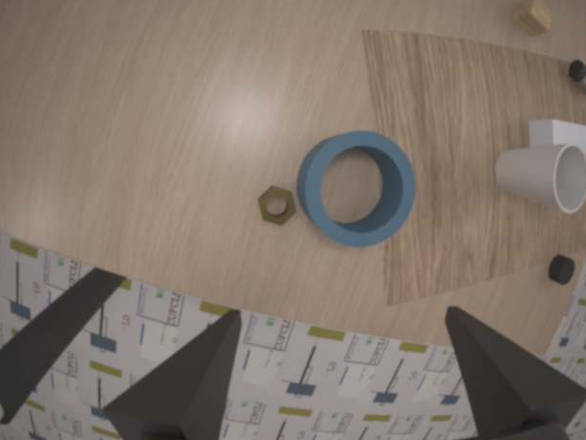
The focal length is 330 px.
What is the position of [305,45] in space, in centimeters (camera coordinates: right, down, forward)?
(1.1, -17.1, 29.5)

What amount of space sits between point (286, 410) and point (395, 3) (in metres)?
1.387

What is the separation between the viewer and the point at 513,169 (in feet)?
1.023

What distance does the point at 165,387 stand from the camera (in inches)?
3.07

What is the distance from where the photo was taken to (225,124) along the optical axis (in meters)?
0.299

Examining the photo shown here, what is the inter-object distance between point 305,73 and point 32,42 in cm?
30.6

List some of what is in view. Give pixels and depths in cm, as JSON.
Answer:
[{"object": "cap", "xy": [561, 269], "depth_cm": 36.7}, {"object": "block", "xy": [561, 134], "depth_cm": 30.8}, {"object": "cup", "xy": [540, 172], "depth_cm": 26.6}, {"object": "battery", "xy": [585, 79], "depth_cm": 31.7}, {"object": "nut", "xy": [281, 215], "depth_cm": 30.9}]

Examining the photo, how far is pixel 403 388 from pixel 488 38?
1.399 metres

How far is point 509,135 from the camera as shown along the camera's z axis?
0.343 meters

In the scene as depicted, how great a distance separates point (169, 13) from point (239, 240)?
241 millimetres

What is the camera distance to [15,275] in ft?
3.156

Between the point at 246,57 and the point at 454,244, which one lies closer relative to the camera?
the point at 246,57

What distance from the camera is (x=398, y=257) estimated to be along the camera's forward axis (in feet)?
1.143

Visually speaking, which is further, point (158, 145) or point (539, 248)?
point (539, 248)

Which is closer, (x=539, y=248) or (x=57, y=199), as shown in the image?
(x=57, y=199)

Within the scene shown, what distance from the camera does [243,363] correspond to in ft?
3.775

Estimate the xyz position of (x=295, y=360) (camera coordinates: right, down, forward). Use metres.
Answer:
(0.006, 0.532, 1.178)

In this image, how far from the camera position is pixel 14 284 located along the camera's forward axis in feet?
3.172
